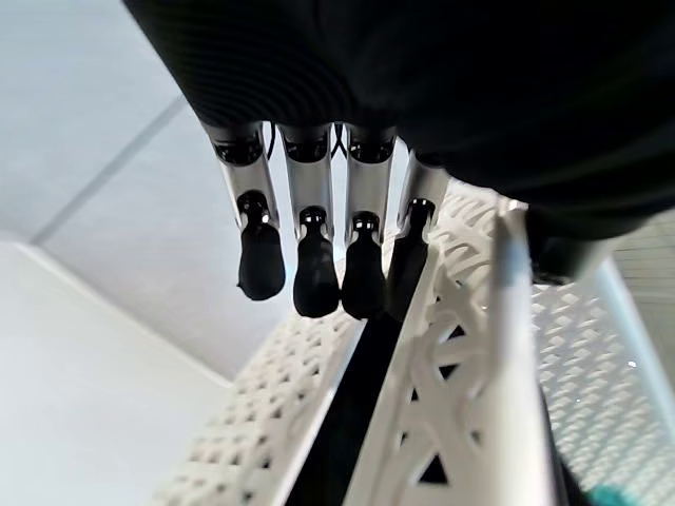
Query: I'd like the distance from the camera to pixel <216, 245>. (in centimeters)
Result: Around 61.1 centimeters.
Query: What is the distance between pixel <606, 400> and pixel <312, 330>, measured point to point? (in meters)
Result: I'd say 0.201 meters.
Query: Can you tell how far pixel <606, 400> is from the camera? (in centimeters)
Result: Looks like 21.5 centimeters.
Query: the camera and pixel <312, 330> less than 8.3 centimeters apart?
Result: No
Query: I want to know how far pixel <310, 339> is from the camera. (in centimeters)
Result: That's 15.6 centimeters.
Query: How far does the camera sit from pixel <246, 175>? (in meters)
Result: The camera is 0.107 meters from pixel <246, 175>.
